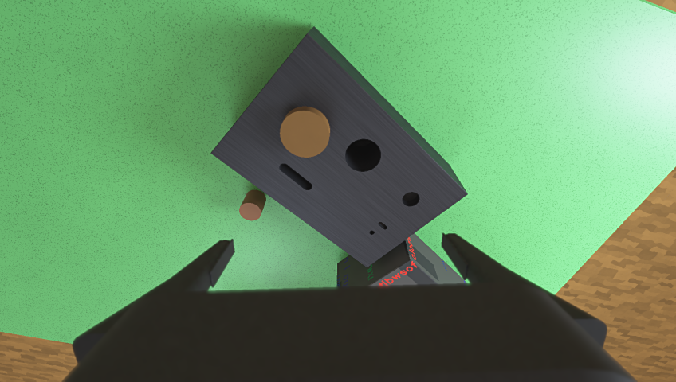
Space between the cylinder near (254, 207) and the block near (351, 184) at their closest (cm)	4.3 centimetres
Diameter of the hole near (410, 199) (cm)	1.7 centimetres
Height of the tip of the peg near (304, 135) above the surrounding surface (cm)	1.2 centimetres
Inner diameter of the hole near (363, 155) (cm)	3.2 centimetres
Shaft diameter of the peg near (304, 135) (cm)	4.1 centimetres
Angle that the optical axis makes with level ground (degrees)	59°
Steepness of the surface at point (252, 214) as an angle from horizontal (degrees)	0°
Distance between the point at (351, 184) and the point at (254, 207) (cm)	12.4 centimetres
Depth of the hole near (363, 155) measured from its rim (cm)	5.8 centimetres
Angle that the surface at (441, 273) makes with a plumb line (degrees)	0°
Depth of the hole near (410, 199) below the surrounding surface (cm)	1.0 centimetres
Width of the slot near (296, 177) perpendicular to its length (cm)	0.9 centimetres
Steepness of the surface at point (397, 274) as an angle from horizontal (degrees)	0°
